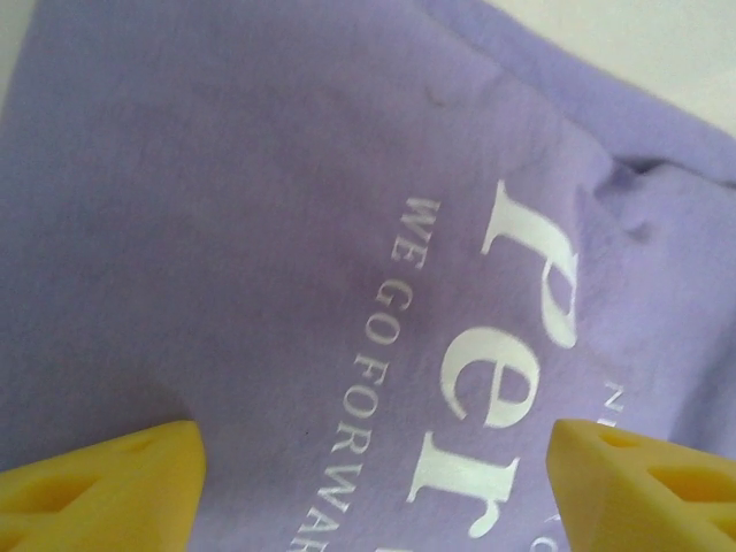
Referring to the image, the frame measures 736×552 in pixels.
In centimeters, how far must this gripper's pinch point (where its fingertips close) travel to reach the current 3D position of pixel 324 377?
2.1

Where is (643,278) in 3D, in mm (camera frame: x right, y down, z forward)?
(98, 1, 160)

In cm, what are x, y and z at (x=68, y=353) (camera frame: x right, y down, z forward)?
(-6.0, 1.6, 9.0)

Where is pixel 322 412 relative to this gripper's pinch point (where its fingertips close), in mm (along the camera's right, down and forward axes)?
(-12, -3, 12)

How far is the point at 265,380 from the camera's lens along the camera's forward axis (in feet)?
0.332

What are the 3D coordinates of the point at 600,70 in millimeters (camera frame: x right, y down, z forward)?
(83, -73, 161)

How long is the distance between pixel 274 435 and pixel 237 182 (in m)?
0.058

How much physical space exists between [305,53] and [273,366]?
0.077m

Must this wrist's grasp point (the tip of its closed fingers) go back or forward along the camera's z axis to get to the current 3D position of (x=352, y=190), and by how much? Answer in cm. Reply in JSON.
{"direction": "forward", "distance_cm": 2.1}

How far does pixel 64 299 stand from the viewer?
0.299 feet

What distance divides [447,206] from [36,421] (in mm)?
105

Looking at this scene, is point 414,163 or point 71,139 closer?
point 71,139

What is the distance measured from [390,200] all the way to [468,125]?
0.111 feet

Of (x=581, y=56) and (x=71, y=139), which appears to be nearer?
(x=71, y=139)

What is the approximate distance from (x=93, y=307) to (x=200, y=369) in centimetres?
2.5

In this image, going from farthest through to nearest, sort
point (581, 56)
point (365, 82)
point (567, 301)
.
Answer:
point (581, 56)
point (567, 301)
point (365, 82)

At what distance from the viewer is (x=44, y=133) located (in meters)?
0.094

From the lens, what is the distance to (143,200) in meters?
0.097

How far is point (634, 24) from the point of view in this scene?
0.171 m

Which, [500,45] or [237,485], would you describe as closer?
[237,485]

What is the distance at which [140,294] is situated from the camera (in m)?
0.095

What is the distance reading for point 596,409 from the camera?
14.3 centimetres

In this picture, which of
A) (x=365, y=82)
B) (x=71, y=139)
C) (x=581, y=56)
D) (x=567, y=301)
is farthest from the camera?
(x=581, y=56)

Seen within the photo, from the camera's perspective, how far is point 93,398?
9.1 cm

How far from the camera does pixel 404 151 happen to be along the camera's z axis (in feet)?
0.395

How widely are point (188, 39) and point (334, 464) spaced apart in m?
0.104

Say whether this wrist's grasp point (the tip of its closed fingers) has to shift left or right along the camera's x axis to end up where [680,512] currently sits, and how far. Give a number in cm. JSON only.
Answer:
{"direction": "right", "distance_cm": 3.9}
